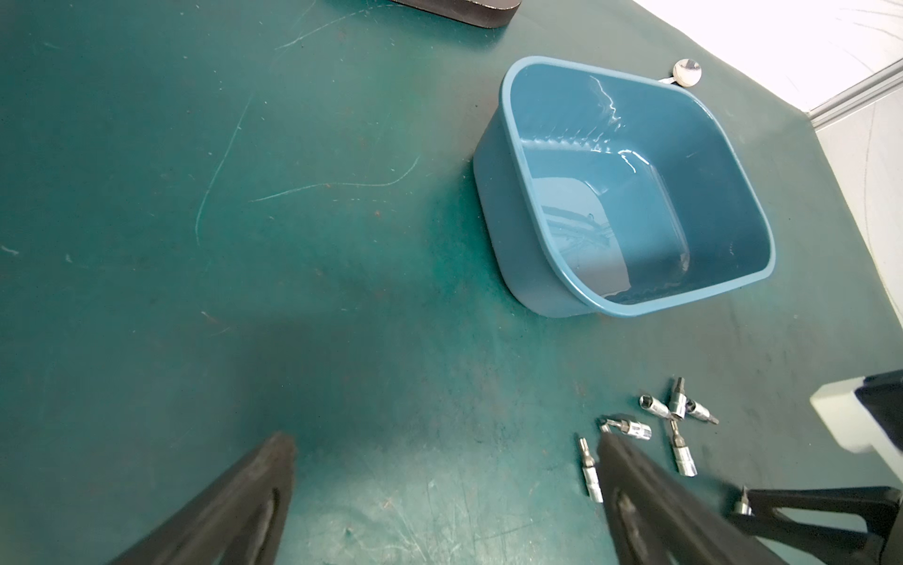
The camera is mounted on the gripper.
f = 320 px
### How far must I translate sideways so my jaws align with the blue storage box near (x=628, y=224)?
Close to 6.3 inches to the right.

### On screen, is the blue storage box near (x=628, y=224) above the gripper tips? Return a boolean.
True.

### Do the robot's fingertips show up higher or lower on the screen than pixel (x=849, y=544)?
In the shot, the robot's fingertips appear higher than pixel (x=849, y=544).

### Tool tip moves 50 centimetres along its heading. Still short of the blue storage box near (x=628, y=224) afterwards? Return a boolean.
false

